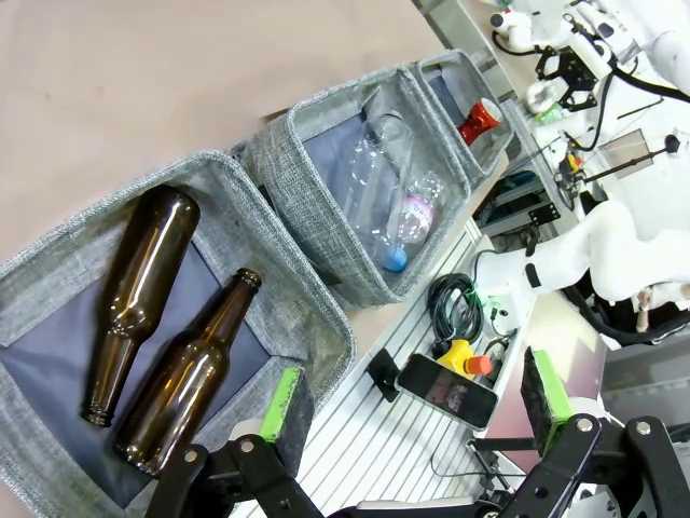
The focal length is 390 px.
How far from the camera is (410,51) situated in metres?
0.733

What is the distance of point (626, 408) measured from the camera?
2.518m

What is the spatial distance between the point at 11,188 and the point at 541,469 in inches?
15.41

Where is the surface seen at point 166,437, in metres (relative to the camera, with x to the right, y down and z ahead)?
(-0.133, 0.128, 0.249)

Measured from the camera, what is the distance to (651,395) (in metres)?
2.363

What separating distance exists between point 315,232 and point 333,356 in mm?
116

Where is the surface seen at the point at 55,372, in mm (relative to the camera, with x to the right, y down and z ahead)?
(-226, 84, 237)

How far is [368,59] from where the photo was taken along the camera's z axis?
0.619 m

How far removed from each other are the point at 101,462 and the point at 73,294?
0.138 meters

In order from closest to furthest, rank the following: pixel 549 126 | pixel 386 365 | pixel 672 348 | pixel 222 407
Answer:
1. pixel 222 407
2. pixel 386 365
3. pixel 549 126
4. pixel 672 348

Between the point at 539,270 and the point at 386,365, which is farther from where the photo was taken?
the point at 539,270

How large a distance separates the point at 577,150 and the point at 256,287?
7.083 feet

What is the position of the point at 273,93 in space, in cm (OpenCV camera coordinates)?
(-9.3, -21.9, 46.2)

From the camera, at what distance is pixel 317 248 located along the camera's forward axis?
371mm

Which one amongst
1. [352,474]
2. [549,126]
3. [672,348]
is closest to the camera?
[352,474]

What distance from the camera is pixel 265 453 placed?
0.097 meters

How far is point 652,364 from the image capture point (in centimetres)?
249.5

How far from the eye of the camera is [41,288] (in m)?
0.240

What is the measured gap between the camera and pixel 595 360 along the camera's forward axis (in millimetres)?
1007

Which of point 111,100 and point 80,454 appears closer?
point 80,454

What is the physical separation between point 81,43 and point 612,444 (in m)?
0.510

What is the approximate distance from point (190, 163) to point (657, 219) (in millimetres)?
3469

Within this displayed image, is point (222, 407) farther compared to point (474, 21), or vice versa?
point (474, 21)
